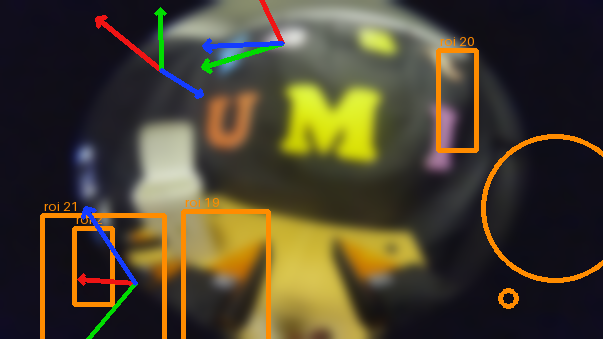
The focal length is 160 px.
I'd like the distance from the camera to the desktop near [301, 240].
About 53.2 centimeters.
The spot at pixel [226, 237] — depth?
Around 47.8 centimeters.
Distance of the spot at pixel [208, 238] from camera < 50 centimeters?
yes
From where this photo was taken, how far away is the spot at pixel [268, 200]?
It's 66.3 centimeters away.
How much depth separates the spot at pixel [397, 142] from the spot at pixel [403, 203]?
It's 7.1 centimeters deeper.
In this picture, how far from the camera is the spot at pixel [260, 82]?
50.8 centimeters from the camera.
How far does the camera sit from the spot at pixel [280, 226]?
Around 60.7 centimeters.
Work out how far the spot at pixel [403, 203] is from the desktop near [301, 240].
Looks like 44.2 centimeters.
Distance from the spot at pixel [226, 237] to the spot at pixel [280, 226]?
The distance is about 23.8 centimeters.
